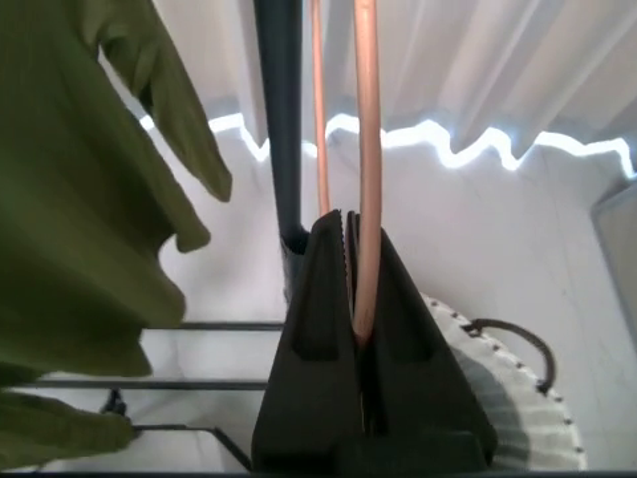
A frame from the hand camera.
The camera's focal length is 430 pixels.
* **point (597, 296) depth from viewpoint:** 120 centimeters
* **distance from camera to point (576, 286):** 121 centimeters
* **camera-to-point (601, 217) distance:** 129 centimeters
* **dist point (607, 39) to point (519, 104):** 27 centimeters
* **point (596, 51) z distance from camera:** 100 centimeters
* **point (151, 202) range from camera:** 52 centimeters
